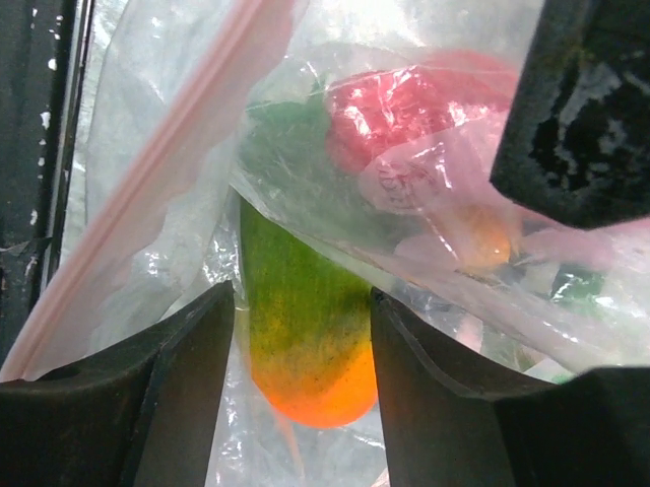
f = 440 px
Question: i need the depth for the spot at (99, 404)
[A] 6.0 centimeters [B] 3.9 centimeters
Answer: [A]

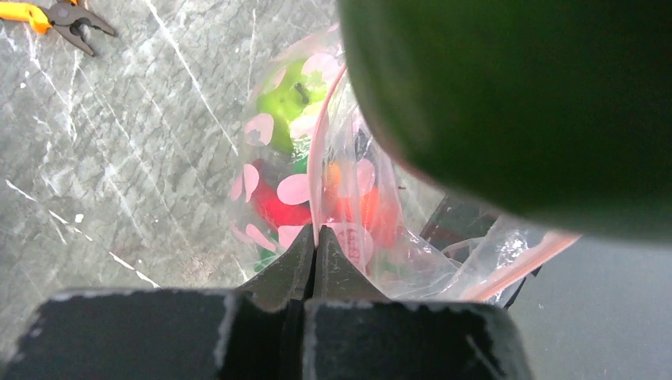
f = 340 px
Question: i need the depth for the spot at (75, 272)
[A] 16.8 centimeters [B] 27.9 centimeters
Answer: [B]

